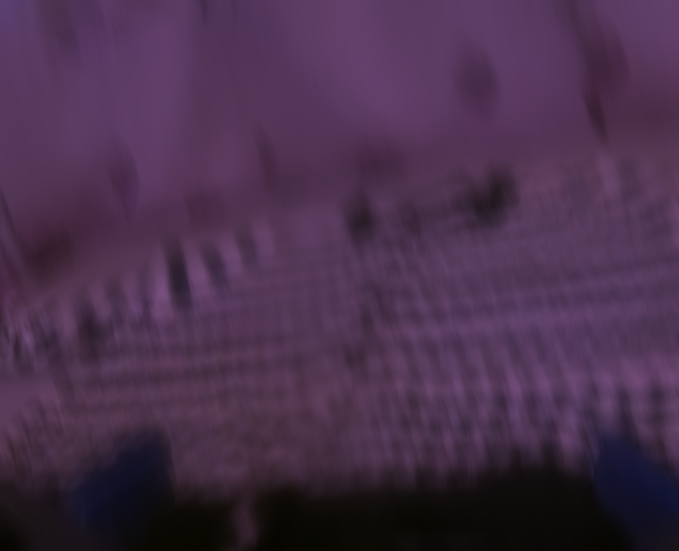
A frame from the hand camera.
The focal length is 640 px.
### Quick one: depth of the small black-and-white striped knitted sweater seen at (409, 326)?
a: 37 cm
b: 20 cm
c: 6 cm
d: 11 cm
a

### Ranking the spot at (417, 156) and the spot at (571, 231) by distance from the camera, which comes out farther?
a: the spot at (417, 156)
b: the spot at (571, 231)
a

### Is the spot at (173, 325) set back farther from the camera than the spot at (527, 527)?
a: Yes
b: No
a

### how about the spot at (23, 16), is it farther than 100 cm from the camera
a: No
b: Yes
a

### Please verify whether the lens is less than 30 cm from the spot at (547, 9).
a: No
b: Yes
a

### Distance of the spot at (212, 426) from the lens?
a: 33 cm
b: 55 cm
a

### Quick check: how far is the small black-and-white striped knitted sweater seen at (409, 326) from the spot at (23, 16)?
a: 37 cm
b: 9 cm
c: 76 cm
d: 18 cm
c

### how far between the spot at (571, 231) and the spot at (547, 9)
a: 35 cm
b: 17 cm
a

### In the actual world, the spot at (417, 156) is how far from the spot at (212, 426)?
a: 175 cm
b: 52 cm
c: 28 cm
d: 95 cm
b

